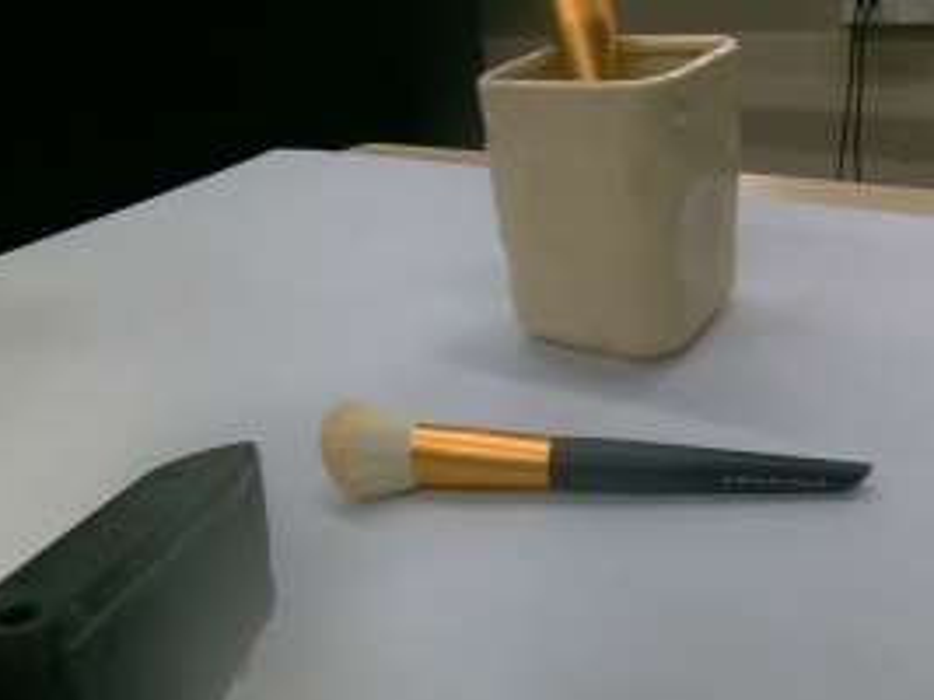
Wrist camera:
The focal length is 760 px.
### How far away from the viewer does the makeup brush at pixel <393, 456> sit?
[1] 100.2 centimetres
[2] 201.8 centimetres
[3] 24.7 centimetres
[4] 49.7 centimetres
3

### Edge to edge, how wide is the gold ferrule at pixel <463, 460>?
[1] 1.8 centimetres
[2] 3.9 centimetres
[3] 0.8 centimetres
1

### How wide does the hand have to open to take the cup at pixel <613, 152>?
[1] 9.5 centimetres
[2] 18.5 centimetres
1

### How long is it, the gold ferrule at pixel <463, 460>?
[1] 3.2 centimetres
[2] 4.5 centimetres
2

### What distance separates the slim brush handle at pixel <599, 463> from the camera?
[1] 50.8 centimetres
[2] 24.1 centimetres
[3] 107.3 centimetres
2

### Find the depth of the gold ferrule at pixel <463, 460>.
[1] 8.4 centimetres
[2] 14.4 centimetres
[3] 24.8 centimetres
3

